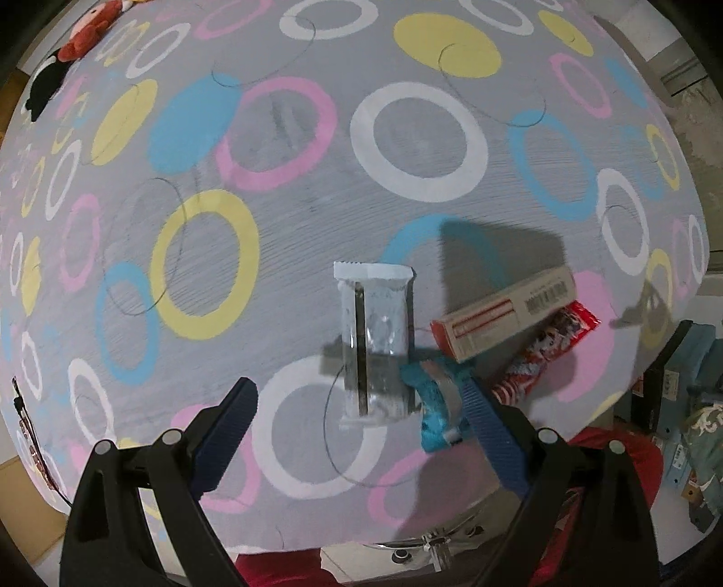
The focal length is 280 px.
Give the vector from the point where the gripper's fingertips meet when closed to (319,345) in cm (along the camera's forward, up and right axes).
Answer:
(4.9, 0.7, -2.6)

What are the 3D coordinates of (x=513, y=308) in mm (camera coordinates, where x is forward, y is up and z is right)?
(145, -3, 90)

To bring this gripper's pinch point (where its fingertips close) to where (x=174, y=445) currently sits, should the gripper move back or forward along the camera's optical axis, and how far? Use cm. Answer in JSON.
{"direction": "back", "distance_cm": 6.8}

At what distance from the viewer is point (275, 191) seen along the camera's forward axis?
0.176m

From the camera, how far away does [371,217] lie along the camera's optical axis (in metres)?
0.177

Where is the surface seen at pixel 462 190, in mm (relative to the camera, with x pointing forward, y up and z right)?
(177, 81, 74)

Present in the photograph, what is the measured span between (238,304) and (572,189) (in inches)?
11.30

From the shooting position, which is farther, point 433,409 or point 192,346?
point 192,346

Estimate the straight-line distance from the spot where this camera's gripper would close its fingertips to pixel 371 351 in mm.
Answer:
37

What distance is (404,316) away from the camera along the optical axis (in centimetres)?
16.8

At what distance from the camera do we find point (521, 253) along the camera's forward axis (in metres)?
0.177

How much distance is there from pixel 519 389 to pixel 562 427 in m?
0.101

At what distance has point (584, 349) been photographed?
6.96 inches

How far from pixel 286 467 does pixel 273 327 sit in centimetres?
10.8

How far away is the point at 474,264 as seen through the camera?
0.178m

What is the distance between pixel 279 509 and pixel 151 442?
0.134 m

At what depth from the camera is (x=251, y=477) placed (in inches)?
7.09

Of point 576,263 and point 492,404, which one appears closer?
point 492,404

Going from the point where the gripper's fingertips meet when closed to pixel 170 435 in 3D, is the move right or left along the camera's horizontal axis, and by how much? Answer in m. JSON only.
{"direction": "left", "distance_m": 0.060}

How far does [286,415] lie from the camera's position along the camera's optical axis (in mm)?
179

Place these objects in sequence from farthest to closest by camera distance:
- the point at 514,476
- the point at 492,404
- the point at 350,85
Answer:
the point at 350,85 → the point at 492,404 → the point at 514,476

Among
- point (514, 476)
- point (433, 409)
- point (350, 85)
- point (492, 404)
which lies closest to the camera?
point (514, 476)

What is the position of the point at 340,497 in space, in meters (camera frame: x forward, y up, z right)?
(0.181, -0.154, -0.015)

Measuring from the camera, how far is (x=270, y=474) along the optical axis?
0.180m

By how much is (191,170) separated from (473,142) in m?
0.223

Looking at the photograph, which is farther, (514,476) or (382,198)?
(382,198)

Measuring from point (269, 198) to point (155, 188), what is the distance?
0.114 m
